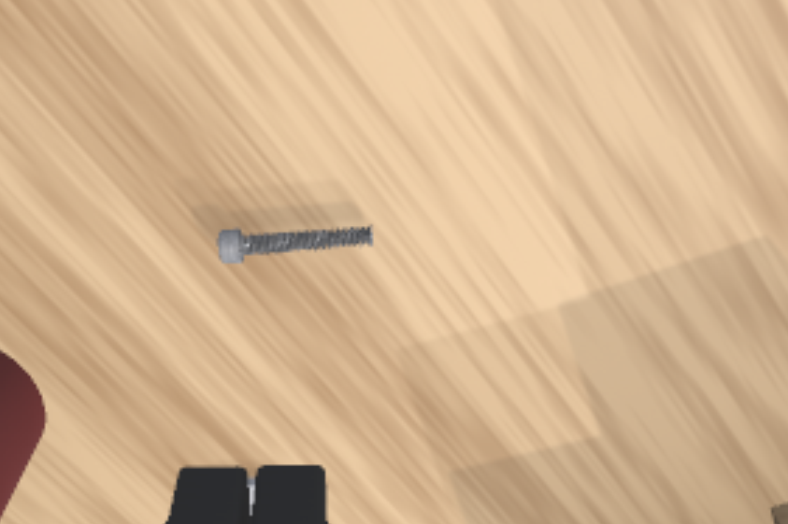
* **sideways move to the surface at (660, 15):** Right 2.5 in
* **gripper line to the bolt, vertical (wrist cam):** Up 0.1 in
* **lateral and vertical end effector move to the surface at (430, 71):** Right 1.0 in, up 1.3 in
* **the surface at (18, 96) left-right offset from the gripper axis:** Left 1.7 in
